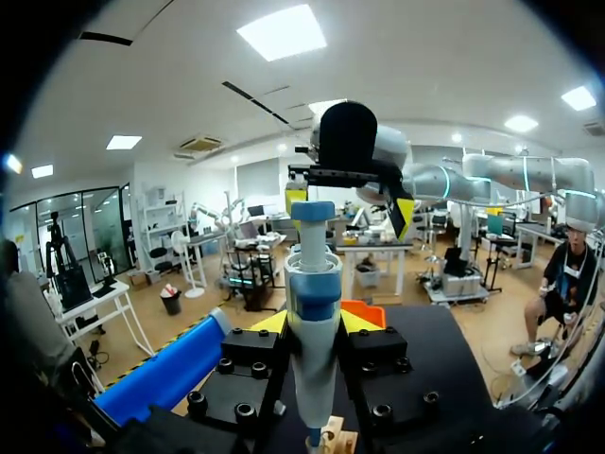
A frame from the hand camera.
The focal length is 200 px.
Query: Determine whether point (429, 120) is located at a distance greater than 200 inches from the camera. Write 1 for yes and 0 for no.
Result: 0
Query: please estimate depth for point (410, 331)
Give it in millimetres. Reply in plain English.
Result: The distance between the lens and point (410, 331) is 550 millimetres.
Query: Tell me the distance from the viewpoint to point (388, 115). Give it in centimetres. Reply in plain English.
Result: The z-distance from the camera to point (388, 115) is 289.9 centimetres.
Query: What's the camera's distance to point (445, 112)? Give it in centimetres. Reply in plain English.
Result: The camera is separated from point (445, 112) by 233.6 centimetres.
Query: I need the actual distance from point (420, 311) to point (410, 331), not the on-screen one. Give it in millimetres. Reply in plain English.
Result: Straight-line distance, point (420, 311) to point (410, 331): 131 millimetres.
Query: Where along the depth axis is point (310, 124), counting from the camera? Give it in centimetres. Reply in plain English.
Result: The z-distance from the camera to point (310, 124) is 335.5 centimetres.
